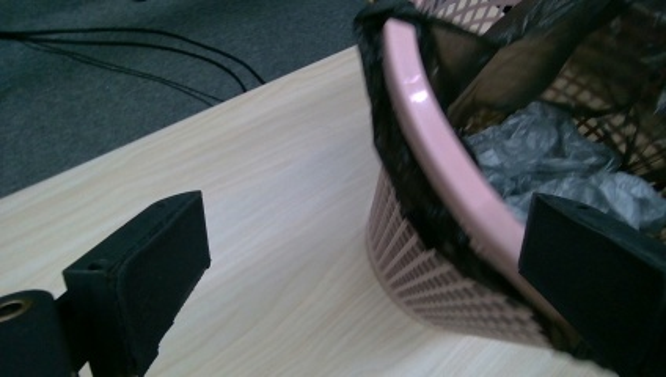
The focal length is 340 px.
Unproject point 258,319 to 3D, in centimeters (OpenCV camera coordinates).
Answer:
(-7.1, 12.4, 32.1)

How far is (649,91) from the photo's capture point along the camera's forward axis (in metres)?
0.241

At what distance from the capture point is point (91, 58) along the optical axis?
121.6 centimetres

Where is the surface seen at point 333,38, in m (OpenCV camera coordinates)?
(0.003, -0.625, 1.415)

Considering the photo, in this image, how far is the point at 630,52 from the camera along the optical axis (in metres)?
0.238

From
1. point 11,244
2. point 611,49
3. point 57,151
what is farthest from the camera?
point 57,151

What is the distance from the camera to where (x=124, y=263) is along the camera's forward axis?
0.195 ft

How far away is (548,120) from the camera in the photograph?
0.273 meters

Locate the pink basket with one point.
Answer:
[440, 259]

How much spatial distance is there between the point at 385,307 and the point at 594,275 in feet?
0.942

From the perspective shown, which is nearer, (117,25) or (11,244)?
(11,244)

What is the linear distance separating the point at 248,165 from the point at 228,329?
0.569 feet

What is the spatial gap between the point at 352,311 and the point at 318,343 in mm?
44

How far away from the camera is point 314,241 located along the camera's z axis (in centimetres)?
36.1

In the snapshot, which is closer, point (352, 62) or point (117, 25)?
point (352, 62)

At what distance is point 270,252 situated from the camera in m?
0.350

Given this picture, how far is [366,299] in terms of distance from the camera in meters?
0.340

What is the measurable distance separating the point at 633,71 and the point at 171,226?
315 mm

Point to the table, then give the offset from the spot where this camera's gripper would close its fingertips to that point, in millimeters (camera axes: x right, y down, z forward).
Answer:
(259, 236), offset (-86, 42, 243)
